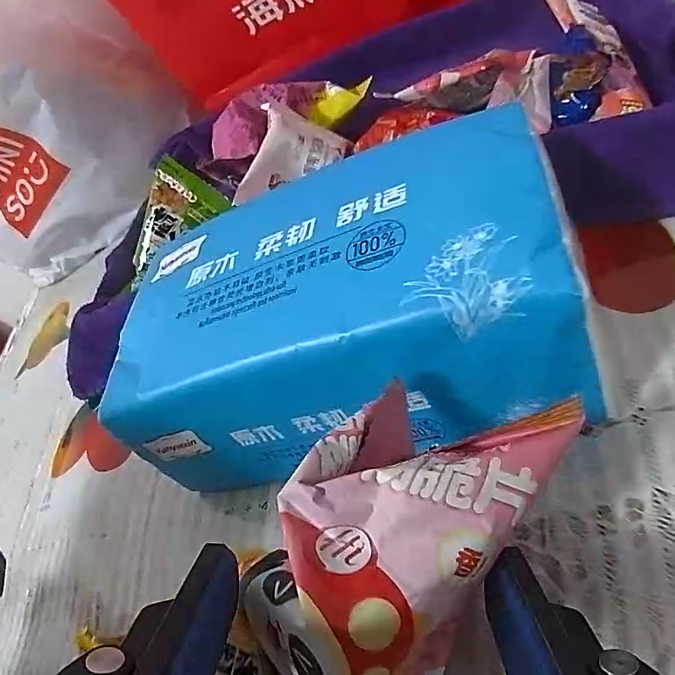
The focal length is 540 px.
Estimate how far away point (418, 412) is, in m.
0.144
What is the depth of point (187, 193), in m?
0.242
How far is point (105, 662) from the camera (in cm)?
7.4
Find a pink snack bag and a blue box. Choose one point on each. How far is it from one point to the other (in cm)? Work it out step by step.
Pink snack bag: pixel (392, 536), depth ≈ 10.0 cm
Blue box: pixel (421, 259), depth ≈ 12.1 cm
Difference in the image plane ≈ 6.0 cm
Depth difference = 12.1 − 10.0 = 2.1 cm
Straight-line distance = √(difference in the image plane² + depth difference²) = √(6.0² + 2.1²) = 6.4 cm
